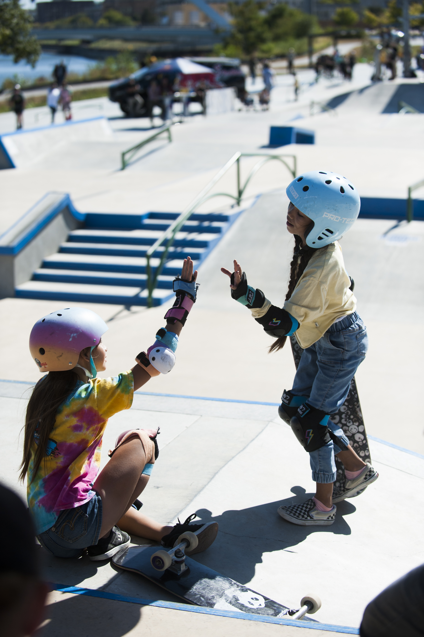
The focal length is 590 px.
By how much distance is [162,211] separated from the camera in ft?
32.8

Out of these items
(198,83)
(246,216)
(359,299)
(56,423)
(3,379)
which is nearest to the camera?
(56,423)

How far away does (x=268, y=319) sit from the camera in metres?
2.80

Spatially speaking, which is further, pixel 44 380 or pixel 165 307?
pixel 165 307

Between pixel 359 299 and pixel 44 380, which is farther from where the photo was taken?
pixel 359 299

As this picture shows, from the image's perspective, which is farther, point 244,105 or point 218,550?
point 244,105

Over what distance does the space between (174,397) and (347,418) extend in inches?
76.7

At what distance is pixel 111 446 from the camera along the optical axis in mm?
4035

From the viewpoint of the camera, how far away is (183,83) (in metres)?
26.4

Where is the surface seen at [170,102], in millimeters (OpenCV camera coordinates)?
(-1576, -8171, 22281)

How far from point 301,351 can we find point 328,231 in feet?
2.57

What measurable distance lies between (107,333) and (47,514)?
15.1 ft

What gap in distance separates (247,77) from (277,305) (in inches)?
1512

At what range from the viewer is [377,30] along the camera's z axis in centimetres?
7631

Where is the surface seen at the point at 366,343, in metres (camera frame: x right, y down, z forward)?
(0.81, 0.13, 3.11)

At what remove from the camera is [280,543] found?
3.10 meters

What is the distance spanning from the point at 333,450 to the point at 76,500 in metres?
1.42

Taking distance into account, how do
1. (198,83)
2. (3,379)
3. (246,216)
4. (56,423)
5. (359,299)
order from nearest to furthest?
1. (56,423)
2. (3,379)
3. (359,299)
4. (246,216)
5. (198,83)

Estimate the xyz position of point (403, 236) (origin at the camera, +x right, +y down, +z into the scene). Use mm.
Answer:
(2936, -1256, 9039)

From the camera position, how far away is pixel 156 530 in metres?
2.89

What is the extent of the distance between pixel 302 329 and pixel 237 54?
2465 inches

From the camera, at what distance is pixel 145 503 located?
11.1ft

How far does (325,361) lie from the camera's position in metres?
3.06
